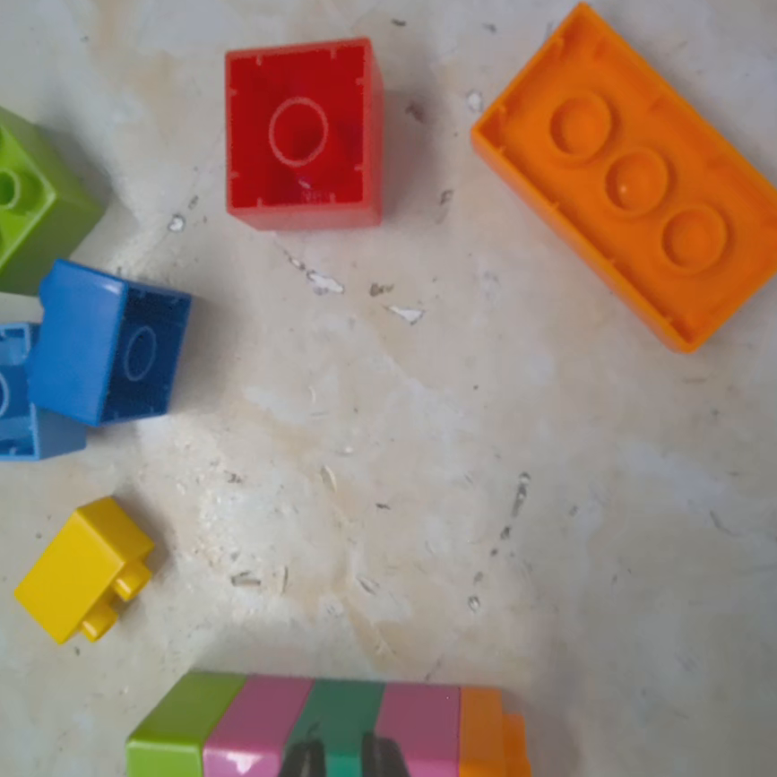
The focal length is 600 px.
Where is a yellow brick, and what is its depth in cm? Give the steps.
Pixel: (92, 565)
Opposite edges: (51, 542), (115, 595)
Size in the image = √((115 − 51)² + (595 − 542)²) = 83 px
Physical size ≈ 2.2 cm
Distance = focal length × physical size ÷ size in the image = 600 × 2.2 ÷ 83 = 15.9 cm
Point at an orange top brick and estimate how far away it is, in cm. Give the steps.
Pixel: (594, 140)
Opposite edges: (521, 71), (750, 295)
Size in the image = √((750 − 521)² + (295 − 71)²) = 320 px
Physical size ≈ 6.5 cm
Distance = focal length × physical size ÷ size in the image = 600 × 6.5 ÷ 320 = 12.2 cm
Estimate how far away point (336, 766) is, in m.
0.129
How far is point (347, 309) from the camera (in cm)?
15.3
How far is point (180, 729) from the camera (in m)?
0.143
